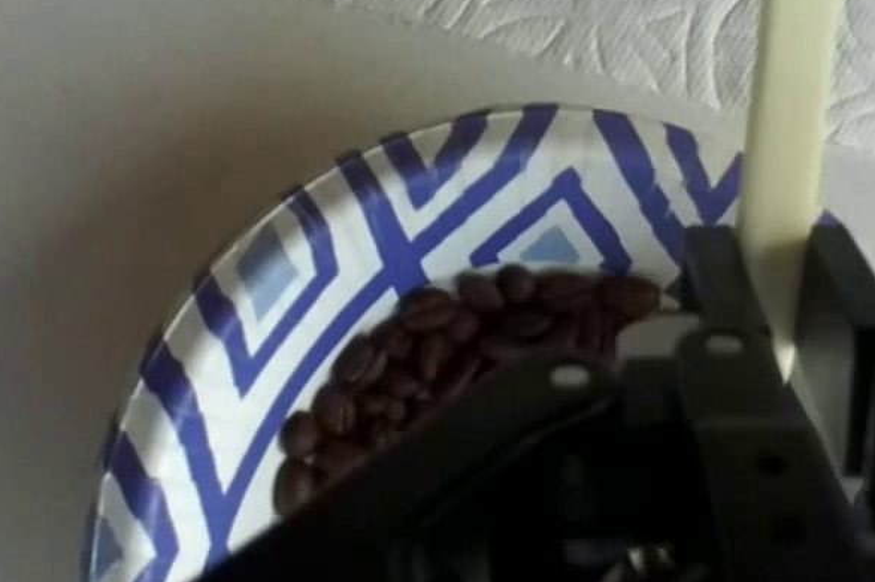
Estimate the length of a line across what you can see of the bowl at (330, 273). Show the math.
Real span ~ 11.4 cm
Edge pixels: (89, 535), (637, 117)
Span in the image = sqrt((637 - 89)**2 + (535 - 117)**2) = 689 px
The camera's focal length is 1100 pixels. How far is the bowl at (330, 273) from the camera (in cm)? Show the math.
Depth = focal length * real span / span in the image = 1100 * 11.4 / 689 = 18.2 cm
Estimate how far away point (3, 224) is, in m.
0.21
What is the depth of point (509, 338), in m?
0.22
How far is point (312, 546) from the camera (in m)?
0.09
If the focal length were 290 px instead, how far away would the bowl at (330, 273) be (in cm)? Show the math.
Depth = focal length * real span / span in the image = 290 * 11.4 / 689 = 4.8 cm
